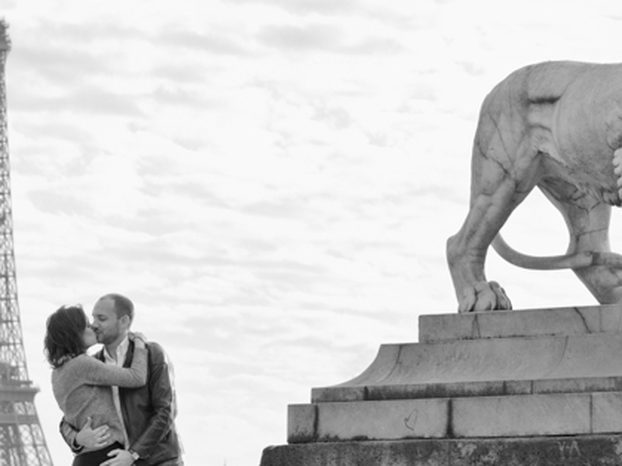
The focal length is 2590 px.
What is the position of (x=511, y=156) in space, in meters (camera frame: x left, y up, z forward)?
(-1.00, 0.38, 12.86)

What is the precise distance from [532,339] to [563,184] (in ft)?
4.63

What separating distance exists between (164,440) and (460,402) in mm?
1352

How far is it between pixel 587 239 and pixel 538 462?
2.22 metres

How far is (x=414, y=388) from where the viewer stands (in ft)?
39.3

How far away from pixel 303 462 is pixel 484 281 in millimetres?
1455

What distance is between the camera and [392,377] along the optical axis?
40.0ft

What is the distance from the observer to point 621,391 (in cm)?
1121

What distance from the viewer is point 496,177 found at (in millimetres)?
12958

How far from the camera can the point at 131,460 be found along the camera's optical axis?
11485mm

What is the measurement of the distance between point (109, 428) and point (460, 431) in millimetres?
1579

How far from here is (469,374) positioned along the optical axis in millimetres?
11956

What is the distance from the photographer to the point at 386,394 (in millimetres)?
12032

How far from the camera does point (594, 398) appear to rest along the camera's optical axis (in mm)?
11214

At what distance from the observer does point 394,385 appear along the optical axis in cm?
1205

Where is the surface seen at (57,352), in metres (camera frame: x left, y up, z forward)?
(1.16, -0.54, 11.82)

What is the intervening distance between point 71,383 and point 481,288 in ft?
7.03

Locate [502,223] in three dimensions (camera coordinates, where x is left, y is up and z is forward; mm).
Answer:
(-964, 49, 13034)
